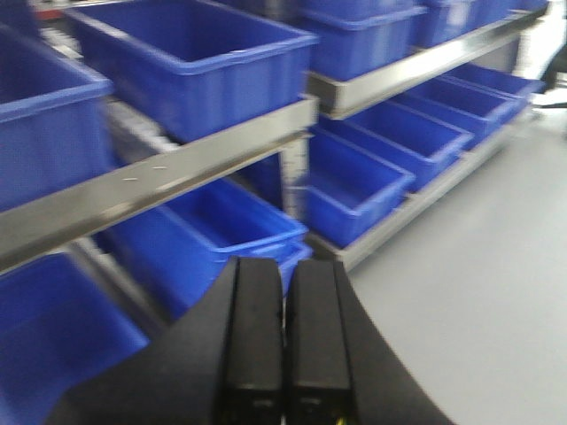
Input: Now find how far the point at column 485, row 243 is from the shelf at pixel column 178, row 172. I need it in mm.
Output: I'd say 1452mm.
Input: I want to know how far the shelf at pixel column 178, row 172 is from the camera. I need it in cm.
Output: The depth is 79cm.
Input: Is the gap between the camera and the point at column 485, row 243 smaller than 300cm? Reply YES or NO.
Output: YES
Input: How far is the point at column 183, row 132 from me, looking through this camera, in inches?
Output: It's 35in away.
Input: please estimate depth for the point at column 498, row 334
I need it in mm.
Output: About 1384mm.
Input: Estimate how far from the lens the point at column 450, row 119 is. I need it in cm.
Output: Estimated at 209cm.
